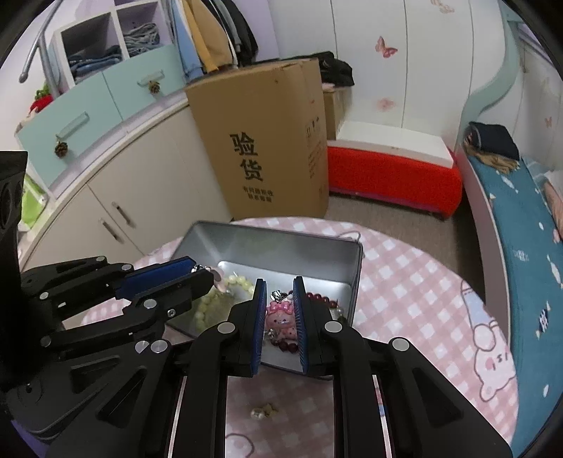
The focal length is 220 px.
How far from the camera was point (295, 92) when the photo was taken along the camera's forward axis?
1.871 feet

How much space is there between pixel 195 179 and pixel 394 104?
1188 mm

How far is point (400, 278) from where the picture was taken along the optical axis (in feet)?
0.616

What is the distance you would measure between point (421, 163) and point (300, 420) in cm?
114.2

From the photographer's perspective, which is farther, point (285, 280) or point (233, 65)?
point (233, 65)

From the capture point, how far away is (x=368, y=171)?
103.2 cm

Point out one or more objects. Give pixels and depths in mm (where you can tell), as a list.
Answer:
- pink charm (279, 319)
- open metal box (316, 242): 161 mm

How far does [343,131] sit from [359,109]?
23.5 cm

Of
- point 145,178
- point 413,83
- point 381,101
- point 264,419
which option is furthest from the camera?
point 381,101

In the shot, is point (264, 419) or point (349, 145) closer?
point (264, 419)

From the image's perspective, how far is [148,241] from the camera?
0.744 m

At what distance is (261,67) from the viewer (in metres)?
0.595

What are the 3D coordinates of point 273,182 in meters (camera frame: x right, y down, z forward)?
(-0.015, -0.214, 0.878)

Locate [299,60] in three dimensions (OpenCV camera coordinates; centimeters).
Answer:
(8.3, -64.9, 61.9)

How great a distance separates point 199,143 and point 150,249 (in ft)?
1.627

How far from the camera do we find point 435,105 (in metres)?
0.846

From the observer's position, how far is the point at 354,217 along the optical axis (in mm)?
1183

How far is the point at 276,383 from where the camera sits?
0.490 feet
